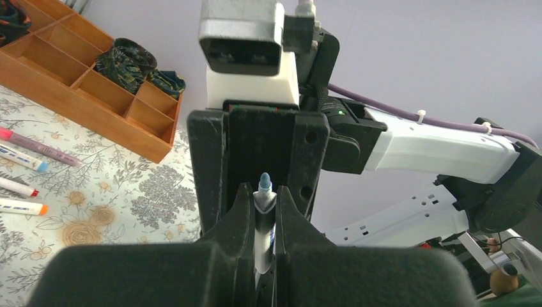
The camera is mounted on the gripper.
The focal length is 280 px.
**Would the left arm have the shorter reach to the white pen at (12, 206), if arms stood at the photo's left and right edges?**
Yes

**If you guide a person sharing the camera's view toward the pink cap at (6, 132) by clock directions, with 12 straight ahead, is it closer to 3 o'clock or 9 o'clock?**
9 o'clock

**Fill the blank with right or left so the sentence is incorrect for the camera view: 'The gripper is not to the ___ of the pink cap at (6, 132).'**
Right

